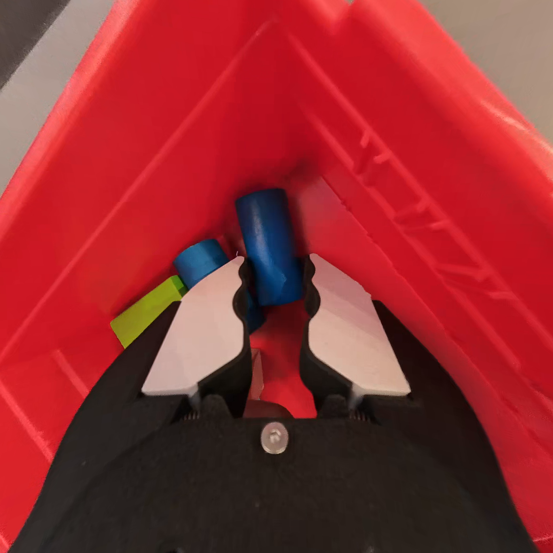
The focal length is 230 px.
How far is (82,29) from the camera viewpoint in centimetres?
16.3

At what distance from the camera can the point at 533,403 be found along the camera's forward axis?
0.314 ft

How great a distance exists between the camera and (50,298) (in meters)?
0.100

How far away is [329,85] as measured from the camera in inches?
2.48

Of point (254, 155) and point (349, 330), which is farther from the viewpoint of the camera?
point (254, 155)

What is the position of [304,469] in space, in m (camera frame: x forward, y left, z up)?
(0.044, -0.005, -0.037)

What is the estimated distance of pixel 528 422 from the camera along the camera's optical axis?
115mm

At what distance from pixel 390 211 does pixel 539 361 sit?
6.5cm

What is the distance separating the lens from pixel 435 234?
7.2cm

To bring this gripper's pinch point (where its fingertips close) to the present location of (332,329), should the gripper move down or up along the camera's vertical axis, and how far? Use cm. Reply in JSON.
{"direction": "down", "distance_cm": 2.8}

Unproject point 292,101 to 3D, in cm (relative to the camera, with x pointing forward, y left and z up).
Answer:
(9.0, -0.6, 6.7)

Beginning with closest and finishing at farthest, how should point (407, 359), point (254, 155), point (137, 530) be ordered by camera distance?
point (137, 530), point (407, 359), point (254, 155)

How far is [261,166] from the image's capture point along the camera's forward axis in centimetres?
11.7

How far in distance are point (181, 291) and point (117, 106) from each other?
9.8cm

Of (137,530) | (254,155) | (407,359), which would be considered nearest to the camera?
(137,530)

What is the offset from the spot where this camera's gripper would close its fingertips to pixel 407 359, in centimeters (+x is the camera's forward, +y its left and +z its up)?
(-7.3, -3.9, -3.5)

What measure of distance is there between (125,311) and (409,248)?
165mm

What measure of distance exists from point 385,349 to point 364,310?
0.060ft

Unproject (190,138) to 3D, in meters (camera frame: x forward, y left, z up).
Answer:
(0.078, 0.029, 0.046)

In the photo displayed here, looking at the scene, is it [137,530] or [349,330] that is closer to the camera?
[137,530]

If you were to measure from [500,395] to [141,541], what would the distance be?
0.168 meters

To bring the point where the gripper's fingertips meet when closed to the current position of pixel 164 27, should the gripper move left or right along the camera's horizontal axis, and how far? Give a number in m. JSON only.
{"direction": "left", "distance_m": 0.024}

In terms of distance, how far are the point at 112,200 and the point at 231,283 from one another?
0.169 ft

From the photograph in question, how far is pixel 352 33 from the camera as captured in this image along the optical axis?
0.147 feet

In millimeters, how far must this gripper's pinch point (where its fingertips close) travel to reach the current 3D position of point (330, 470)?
110

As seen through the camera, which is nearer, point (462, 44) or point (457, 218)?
point (457, 218)

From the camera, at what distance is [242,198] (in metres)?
0.121
